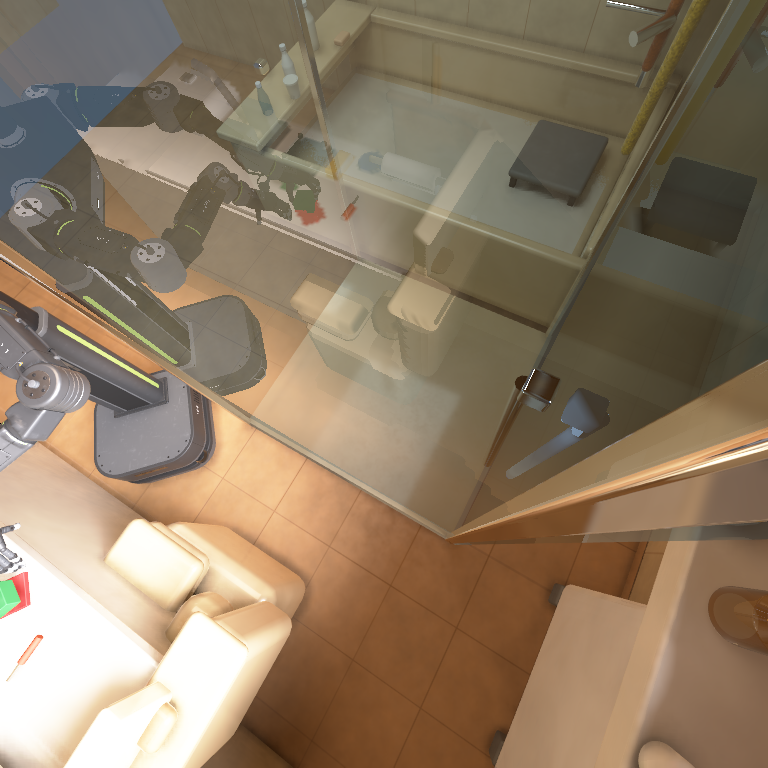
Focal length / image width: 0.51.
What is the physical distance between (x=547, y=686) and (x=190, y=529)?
124.2 cm

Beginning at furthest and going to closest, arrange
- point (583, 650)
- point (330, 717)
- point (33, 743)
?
point (330, 717) → point (583, 650) → point (33, 743)

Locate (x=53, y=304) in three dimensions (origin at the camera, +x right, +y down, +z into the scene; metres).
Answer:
(-1.928, -0.464, 2.404)

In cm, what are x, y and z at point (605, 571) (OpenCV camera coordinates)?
(87.8, 74.3, 163.3)

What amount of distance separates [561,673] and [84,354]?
1784 mm

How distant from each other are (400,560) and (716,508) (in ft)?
5.713

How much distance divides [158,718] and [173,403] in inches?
49.47

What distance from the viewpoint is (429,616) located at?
1637 millimetres

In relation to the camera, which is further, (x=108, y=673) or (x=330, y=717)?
(x=330, y=717)

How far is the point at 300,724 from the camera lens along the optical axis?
1549 mm

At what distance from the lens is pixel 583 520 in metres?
0.225

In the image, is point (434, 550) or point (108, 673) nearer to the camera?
point (108, 673)

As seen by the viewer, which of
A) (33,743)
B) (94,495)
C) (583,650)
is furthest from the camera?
(94,495)

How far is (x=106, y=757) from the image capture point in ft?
2.327

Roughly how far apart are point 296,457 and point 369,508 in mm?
417

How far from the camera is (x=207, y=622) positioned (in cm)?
90.2

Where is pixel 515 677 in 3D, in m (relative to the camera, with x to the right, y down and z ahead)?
(0.491, 1.095, 1.537)

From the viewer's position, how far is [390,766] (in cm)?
147.8

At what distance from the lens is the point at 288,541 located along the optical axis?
70.59 inches

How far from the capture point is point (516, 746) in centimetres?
120.8

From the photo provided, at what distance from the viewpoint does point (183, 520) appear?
73.67 inches

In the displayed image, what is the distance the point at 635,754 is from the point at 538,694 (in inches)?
31.52

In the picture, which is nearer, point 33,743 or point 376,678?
point 33,743
